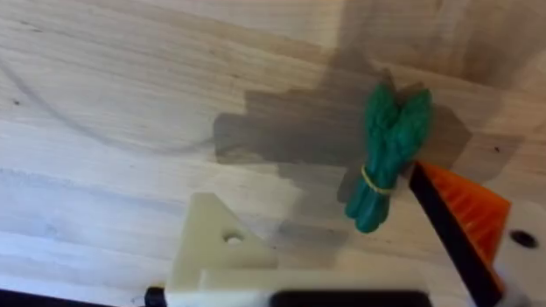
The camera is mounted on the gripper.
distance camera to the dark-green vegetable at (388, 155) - 18 cm
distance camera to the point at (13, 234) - 29 cm
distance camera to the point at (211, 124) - 19 cm
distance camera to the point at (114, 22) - 15 cm
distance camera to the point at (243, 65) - 16 cm
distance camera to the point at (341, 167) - 21 cm
